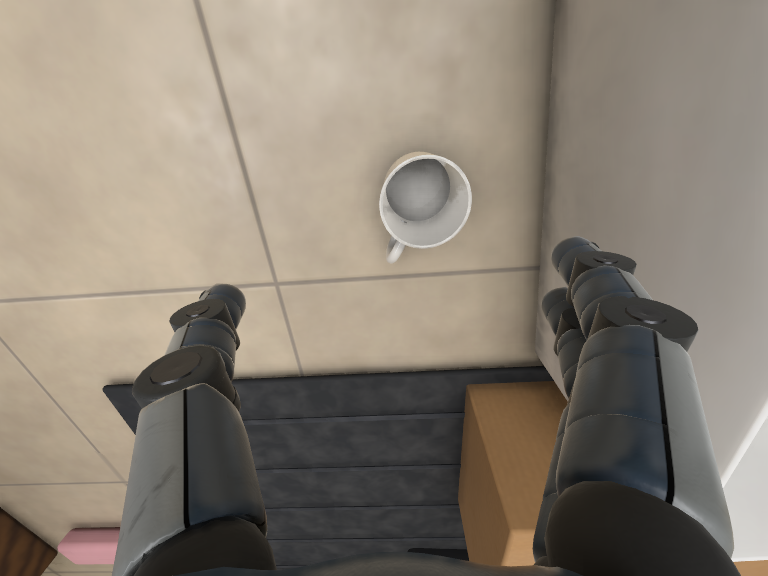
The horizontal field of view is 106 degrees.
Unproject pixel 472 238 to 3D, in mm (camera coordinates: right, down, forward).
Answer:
(115, -65, 380)

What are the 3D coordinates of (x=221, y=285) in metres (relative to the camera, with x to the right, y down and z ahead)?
(-0.070, -0.001, 0.126)

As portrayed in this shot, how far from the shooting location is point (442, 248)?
38.8cm

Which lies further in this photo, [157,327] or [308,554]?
[308,554]

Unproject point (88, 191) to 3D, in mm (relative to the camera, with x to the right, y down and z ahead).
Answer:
(-367, -120, 362)

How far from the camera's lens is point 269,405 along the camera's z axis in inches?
20.13

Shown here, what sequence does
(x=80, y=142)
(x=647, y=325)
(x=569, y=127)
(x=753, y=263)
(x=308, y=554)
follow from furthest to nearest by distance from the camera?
(x=308, y=554) → (x=80, y=142) → (x=569, y=127) → (x=753, y=263) → (x=647, y=325)

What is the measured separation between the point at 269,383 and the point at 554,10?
23.14 inches

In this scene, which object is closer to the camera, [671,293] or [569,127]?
[671,293]

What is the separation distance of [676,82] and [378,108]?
0.24 metres

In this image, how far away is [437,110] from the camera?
12.37 inches

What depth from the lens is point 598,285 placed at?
0.270ft

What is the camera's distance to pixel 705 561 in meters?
0.03

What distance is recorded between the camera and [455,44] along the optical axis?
28.8 cm

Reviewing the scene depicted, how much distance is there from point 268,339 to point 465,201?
361 mm

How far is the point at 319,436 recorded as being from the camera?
0.55m

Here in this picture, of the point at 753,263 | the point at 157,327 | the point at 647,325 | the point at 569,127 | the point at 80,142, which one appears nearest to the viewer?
the point at 647,325

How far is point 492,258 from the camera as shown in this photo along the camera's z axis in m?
0.39

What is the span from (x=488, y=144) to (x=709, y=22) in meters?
0.19

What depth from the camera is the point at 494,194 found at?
0.35 metres

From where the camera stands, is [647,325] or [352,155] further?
[352,155]

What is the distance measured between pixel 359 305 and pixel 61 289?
1.441 feet

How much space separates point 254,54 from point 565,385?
38.4 centimetres
